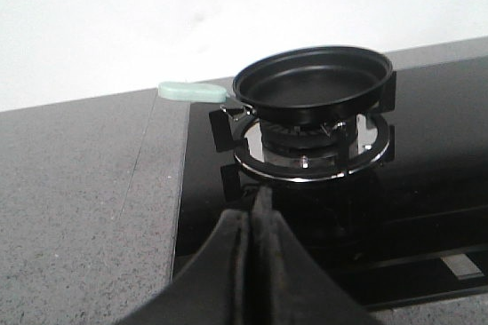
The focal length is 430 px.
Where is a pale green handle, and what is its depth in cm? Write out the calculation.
Location: (179, 91)
Edges: (158, 90), (226, 93)
Apparent span = sqrt((226 - 158)**2 + (93 - 90)**2) = 68 px
Real span ~ 6.3 cm
Depth = focal length * real span / apparent span = 430 * 6.3 / 68 = 39.8 cm
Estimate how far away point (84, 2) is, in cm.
67.3
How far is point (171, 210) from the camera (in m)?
0.433
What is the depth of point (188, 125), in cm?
60.1
